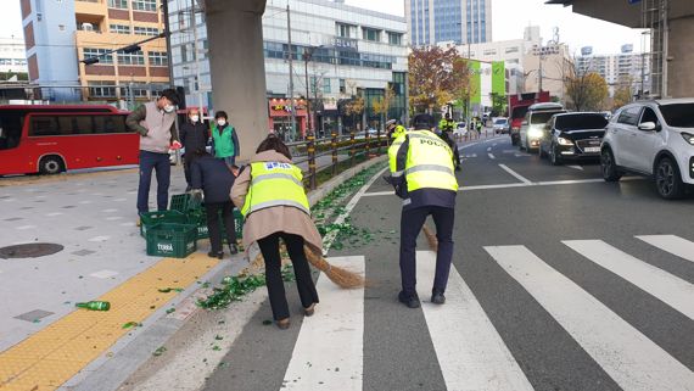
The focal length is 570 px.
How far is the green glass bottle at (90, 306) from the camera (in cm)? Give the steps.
Edge pixels: (75, 304), (110, 306)
Actual size ≈ 31.8 cm
Apparent size = √((110 − 75)² + (306 − 304)²) = 35 px
Distance = focal length × actual size / apparent size = 570 × 31.8 / 35 = 517.9 cm
